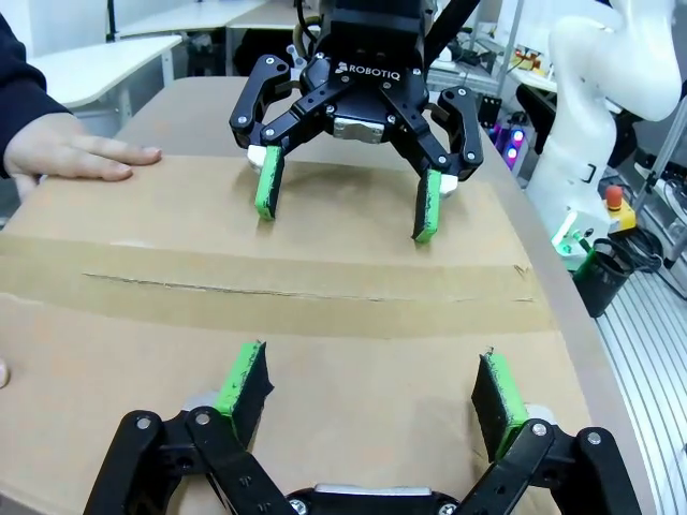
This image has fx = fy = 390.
For pixel column 522, row 318 versus pixel column 400, row 439, closer to the camera is pixel column 400, row 439.
The range from the camera to pixel column 69, row 452 is 11.8 cm.
Pixel column 382, row 321 sits 17.9 cm from the camera.
